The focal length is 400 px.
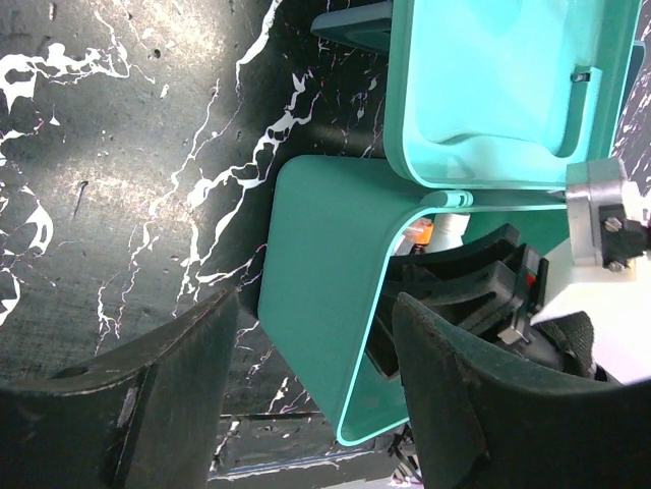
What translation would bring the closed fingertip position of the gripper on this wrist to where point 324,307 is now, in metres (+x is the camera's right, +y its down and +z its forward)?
(0.006, 0.016, 0.082)

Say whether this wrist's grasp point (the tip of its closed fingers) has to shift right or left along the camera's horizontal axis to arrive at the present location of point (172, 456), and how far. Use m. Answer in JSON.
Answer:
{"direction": "left", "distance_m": 0.029}

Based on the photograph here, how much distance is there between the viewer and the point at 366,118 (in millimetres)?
299

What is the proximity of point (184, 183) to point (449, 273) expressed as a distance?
171mm

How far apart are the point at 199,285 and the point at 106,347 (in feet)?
0.24

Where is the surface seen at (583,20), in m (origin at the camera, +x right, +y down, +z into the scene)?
(0.180, -0.153, 0.267)

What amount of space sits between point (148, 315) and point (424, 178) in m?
0.20

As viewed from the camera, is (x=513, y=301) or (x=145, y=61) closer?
(x=513, y=301)

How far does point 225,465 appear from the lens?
389 millimetres

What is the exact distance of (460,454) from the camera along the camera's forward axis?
77 mm

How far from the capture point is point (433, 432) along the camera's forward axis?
3.73 inches

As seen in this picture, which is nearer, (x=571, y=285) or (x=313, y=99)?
(x=571, y=285)

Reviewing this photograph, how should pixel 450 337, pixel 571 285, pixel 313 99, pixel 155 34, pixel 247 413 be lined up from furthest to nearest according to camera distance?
1. pixel 247 413
2. pixel 313 99
3. pixel 155 34
4. pixel 571 285
5. pixel 450 337

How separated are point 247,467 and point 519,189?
0.36 metres

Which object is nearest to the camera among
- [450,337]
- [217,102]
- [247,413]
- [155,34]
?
[450,337]

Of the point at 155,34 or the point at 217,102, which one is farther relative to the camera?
the point at 217,102

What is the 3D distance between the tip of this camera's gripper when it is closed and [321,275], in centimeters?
8.2

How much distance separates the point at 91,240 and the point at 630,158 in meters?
0.71

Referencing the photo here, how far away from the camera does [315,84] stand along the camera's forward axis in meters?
0.27

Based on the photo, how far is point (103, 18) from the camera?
18.9 centimetres

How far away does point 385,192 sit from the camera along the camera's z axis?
207 millimetres

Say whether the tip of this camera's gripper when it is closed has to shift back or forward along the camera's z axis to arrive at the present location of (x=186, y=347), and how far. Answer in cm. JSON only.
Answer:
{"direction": "back", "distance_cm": 5.6}

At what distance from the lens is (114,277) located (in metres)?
0.25

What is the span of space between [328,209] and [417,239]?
0.13 m

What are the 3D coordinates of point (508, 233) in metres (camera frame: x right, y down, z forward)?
(0.106, -0.008, 0.222)

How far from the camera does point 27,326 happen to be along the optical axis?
0.759 feet

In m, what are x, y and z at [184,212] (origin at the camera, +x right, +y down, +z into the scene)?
(-0.085, -0.022, 0.253)
